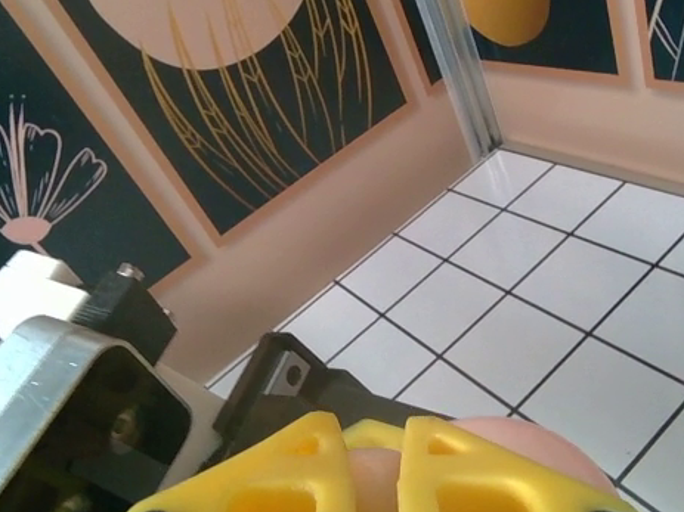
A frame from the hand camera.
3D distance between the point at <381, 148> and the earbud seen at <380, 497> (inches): 28.4
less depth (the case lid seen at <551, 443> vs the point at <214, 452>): case lid seen at <551, 443>
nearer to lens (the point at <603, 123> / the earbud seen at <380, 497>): earbud seen at <380, 497>
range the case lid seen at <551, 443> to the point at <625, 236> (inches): 21.5
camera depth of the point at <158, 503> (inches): 2.7
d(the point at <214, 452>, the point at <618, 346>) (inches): 17.2
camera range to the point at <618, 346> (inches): 19.6
